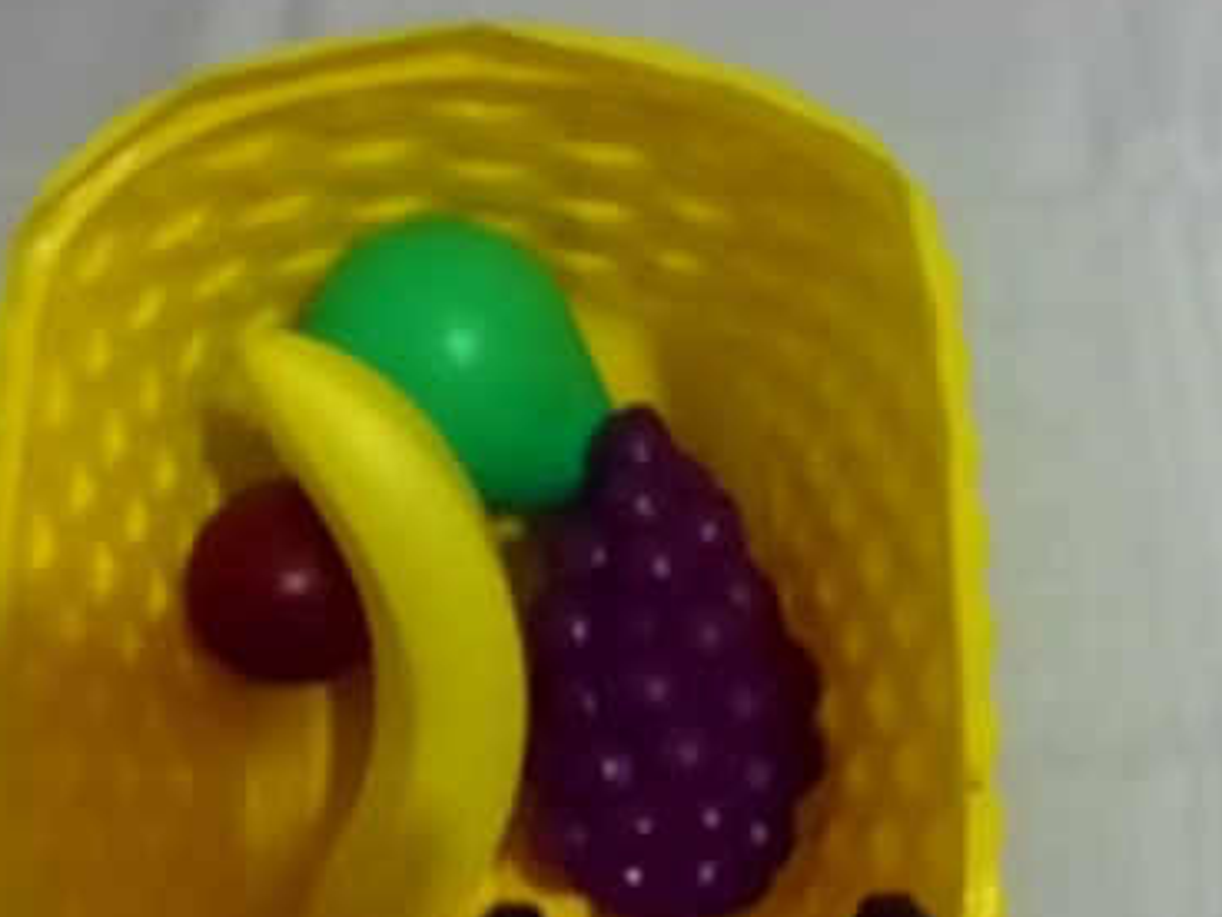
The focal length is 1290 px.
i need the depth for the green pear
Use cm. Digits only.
26.7
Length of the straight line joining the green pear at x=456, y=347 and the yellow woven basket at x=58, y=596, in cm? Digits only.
9.8
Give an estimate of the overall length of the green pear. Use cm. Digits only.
6.8
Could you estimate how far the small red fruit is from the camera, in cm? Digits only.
27.1
